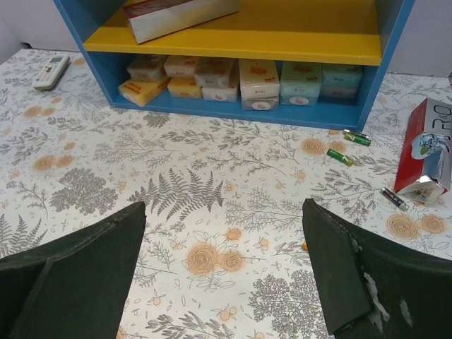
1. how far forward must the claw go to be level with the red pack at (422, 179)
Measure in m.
0.151
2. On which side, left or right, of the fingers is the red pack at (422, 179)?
right
